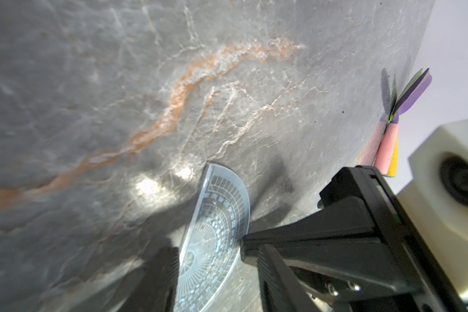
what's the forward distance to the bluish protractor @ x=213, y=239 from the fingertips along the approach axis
18 millimetres.

